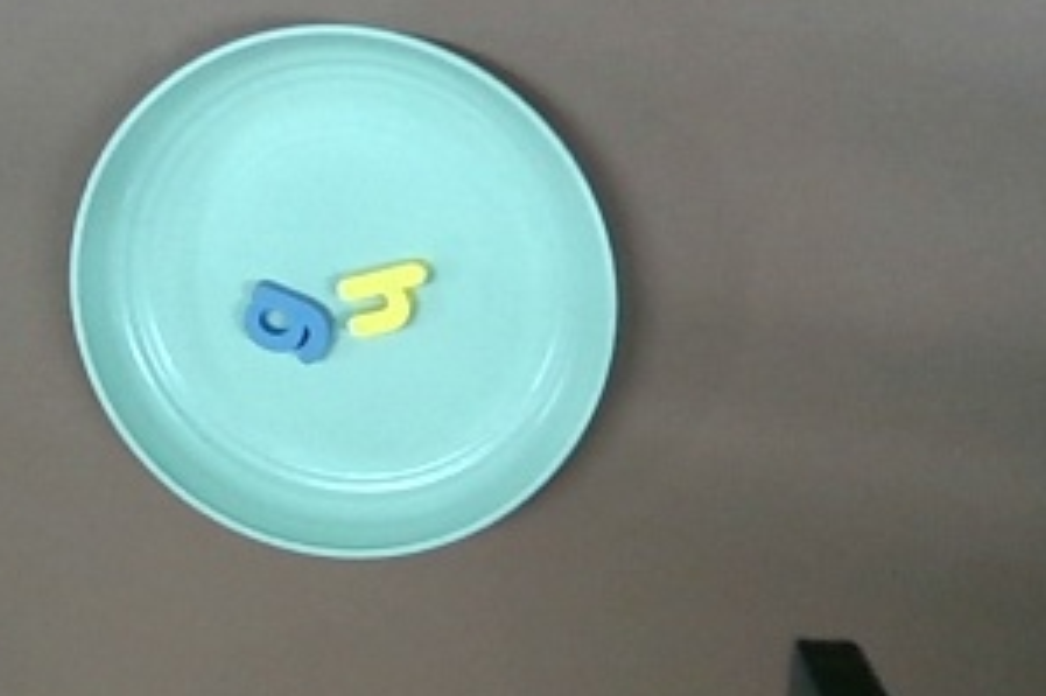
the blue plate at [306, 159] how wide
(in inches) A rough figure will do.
For the blue plate at [306, 159], the width is 8 inches.
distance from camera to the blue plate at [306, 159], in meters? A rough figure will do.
Looking through the camera, the blue plate at [306, 159] is about 0.50 meters away.
